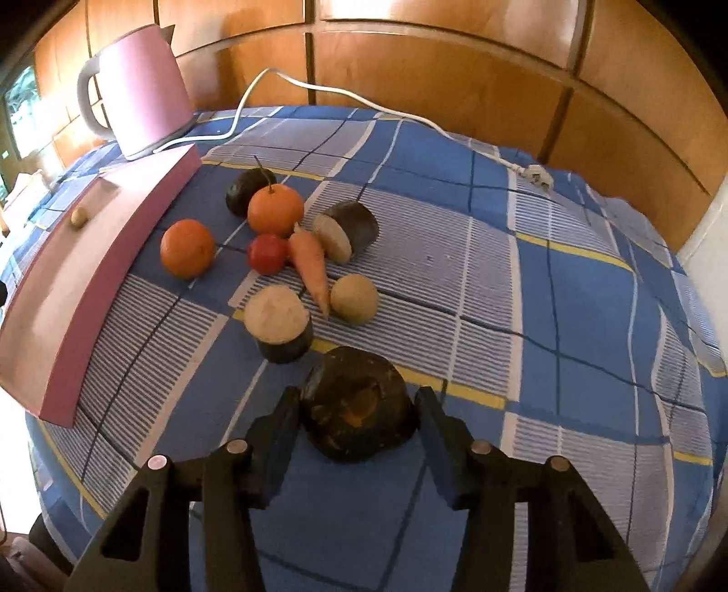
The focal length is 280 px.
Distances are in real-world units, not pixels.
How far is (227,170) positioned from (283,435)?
0.273 meters

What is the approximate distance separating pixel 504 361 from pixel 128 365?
22.5cm

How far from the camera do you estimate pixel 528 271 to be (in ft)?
0.607

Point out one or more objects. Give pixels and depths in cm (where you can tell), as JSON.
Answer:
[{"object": "tray", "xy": [113, 278]}, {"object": "dark squash", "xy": [359, 410], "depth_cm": 10.3}]

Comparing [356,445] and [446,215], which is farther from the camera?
[446,215]

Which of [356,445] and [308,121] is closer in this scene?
[356,445]

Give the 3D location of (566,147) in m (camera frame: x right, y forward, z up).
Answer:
(0.316, 0.275, 0.258)

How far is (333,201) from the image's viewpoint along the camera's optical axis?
215 mm

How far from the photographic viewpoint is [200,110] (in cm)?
39.2

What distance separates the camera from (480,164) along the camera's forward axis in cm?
23.0

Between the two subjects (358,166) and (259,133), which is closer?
(358,166)

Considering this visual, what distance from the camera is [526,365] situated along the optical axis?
14.3cm

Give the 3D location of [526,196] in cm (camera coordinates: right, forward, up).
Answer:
(15.6, 20.7, 11.2)

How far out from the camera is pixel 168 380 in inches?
4.99

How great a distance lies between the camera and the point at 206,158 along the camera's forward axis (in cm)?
25.8

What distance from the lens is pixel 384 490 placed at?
0.107 meters

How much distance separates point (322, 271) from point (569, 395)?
17.2 cm

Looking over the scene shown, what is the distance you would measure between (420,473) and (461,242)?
0.531 feet
